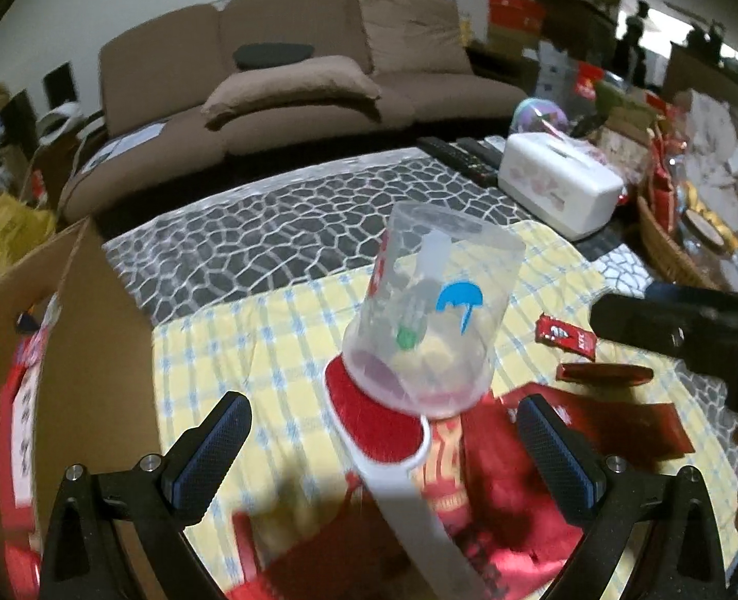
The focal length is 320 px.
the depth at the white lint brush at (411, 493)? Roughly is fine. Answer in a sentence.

I'd estimate 16 cm.

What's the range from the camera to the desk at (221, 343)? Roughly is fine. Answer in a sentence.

The depth is 27 cm.

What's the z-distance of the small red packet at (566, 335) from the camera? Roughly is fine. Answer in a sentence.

It's roughly 26 cm from the lens.

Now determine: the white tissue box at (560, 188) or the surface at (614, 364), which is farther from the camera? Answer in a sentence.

The white tissue box at (560, 188) is deeper.

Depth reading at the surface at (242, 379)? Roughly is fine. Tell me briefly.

25 cm, roughly.

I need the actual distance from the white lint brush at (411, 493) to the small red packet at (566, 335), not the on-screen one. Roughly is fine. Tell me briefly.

Estimated: 21 cm.

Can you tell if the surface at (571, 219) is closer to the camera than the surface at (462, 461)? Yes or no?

no

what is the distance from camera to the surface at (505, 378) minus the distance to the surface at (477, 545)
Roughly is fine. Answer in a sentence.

I'd say 10 cm.

